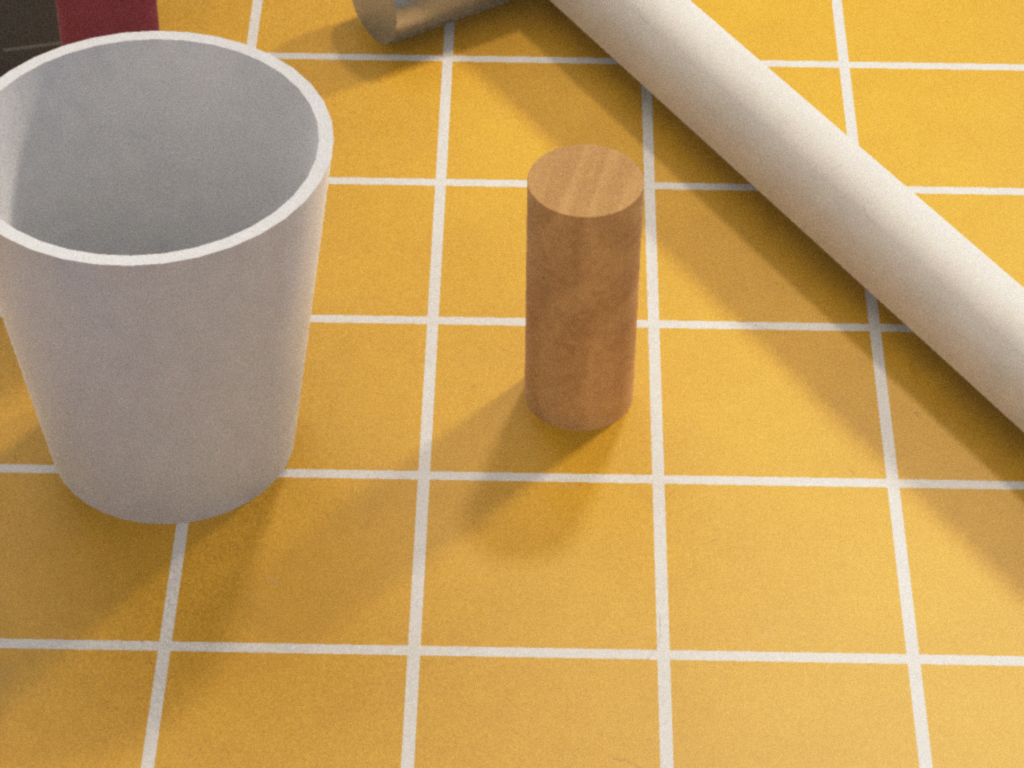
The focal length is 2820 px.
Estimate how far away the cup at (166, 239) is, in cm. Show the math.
Physical size ~ 10.8 cm
Opposite edges: (166, 523), (167, 31)
Apparent size = sqrt((167 - 166)**2 + (523 - 31)**2) = 492 px
Distance from the camera = focal length * physical size / apparent size = 2820 * 10.8 / 492 = 61.9 cm
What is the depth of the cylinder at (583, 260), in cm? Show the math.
Physical size ~ 6.8 cm
Opposite edges: (581, 430), (586, 144)
Apparent size = sqrt((586 - 581)**2 + (430 - 144)**2) = 286 px
Distance from the camera = focal length * physical size / apparent size = 2820 * 6.8 / 286 = 67.0 cm
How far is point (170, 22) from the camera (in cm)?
76.3
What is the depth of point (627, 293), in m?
0.625
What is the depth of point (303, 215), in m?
0.576
